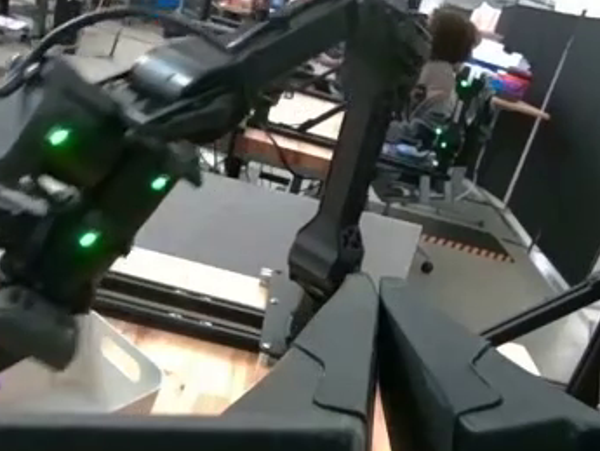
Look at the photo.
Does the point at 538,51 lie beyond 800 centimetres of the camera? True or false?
false

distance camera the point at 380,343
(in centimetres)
roughly 8.7 centimetres

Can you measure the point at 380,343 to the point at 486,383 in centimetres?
roughly 2.5 centimetres

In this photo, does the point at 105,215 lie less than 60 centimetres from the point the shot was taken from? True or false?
true

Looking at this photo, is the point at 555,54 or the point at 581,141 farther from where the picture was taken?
the point at 555,54

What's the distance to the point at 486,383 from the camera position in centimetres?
roughly 6.3 centimetres

